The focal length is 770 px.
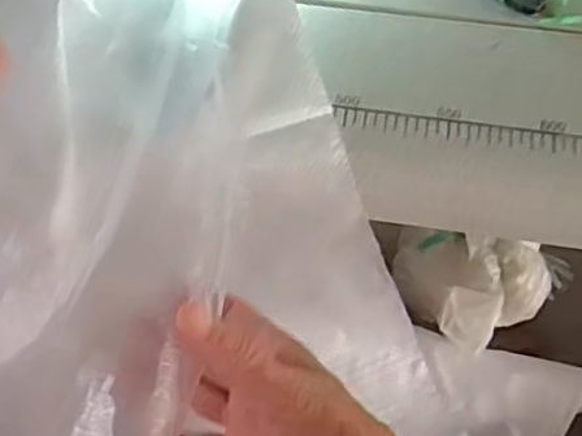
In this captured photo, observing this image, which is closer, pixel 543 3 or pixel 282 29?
pixel 282 29

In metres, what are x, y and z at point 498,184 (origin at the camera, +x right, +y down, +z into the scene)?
(0.098, -0.016, 0.376)

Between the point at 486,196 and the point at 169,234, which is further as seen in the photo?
the point at 486,196

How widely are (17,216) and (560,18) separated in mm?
285

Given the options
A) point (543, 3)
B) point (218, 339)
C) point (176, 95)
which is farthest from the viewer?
point (543, 3)

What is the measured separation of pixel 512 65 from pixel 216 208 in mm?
173

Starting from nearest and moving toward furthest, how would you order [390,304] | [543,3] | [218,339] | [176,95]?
[218,339] < [176,95] < [543,3] < [390,304]

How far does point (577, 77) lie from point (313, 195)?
0.470 ft

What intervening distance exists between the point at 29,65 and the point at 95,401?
0.164m

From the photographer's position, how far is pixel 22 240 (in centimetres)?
34.0

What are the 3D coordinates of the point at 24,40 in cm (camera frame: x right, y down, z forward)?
(-12.7, -8.5, 36.2)

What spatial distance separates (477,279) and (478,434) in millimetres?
106

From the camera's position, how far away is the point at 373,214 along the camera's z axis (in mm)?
390

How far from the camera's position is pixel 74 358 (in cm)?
30.3

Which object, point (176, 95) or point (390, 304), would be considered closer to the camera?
point (176, 95)

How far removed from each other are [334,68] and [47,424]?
0.715ft

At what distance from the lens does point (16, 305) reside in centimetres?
33.0

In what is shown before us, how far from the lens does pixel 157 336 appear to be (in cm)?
30.8

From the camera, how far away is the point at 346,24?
408mm

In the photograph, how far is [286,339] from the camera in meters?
0.352

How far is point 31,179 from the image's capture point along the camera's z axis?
351 mm

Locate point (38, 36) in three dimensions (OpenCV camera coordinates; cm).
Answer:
(-12.1, -8.7, 36.3)

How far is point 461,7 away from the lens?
0.415m
